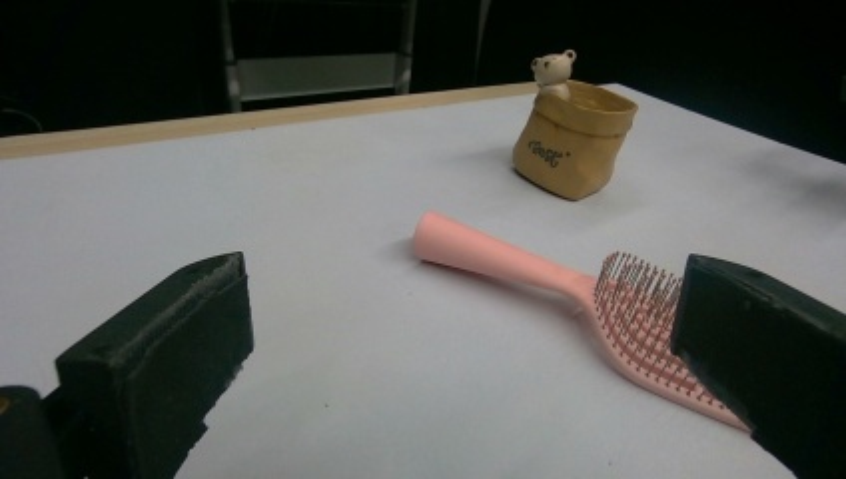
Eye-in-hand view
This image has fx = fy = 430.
**Not the length, the width: how wide is the brown sack-shaped pot?**
7.5 centimeters

**i need the depth for the pink handle near (453, 244)**
25.6 centimeters

**Between the brown sack-shaped pot near (567, 144) and the pink hairbrush near (627, 300), what's the distance?**
14.8 centimeters

**Need the closer of the brown sack-shaped pot and the pink hairbrush to the camera.**
the pink hairbrush

